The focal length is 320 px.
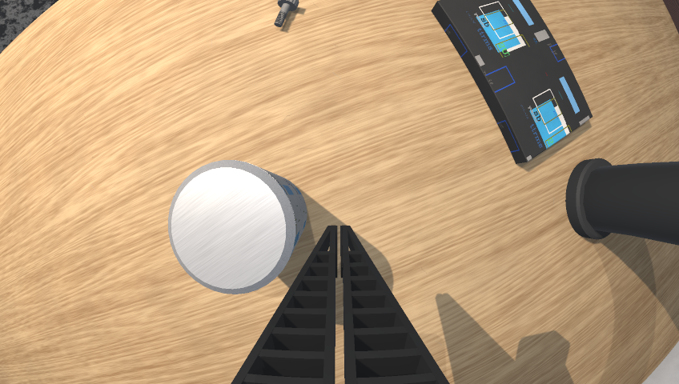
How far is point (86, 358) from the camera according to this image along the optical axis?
0.815 feet

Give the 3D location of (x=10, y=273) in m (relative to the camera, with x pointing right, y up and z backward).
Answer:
(-0.431, -0.106, -0.241)

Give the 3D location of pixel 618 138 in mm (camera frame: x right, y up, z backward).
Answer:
(352, 68, -285)

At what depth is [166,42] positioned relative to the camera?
0.257 m

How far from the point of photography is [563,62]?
0.849ft

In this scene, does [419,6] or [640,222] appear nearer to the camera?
[640,222]

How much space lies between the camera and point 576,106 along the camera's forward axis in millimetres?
259

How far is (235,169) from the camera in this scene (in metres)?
0.141

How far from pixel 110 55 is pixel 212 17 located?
0.122 metres

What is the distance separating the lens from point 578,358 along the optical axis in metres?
0.281

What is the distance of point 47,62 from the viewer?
24.7 cm

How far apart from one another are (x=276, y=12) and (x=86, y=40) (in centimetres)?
23.1

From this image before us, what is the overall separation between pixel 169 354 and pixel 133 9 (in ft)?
1.204

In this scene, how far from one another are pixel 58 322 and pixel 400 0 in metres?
0.525

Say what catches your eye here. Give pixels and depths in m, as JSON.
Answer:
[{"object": "can", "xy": [235, 226], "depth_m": 0.141}, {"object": "bolt", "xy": [285, 10], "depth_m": 0.251}, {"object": "box", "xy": [516, 71], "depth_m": 0.255}]

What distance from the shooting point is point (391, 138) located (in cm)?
26.8

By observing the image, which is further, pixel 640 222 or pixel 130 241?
pixel 130 241
